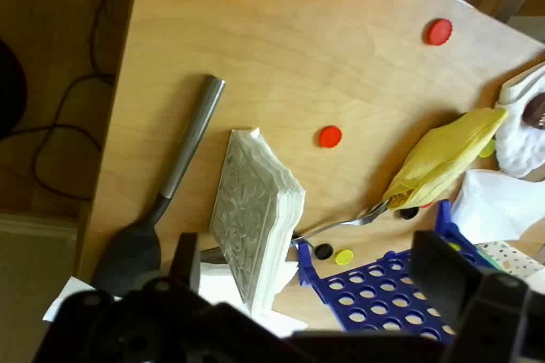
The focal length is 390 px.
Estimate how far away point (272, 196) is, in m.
0.38
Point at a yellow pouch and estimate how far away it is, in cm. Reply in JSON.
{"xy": [445, 157], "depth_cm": 56.8}
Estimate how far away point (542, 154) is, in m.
0.63
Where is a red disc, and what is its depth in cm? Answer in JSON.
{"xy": [331, 136], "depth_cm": 54.3}
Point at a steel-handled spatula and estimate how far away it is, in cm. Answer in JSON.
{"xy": [173, 176], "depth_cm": 49.6}
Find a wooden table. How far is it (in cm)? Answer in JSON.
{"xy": [284, 58], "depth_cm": 47.1}
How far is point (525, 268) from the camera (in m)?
0.70
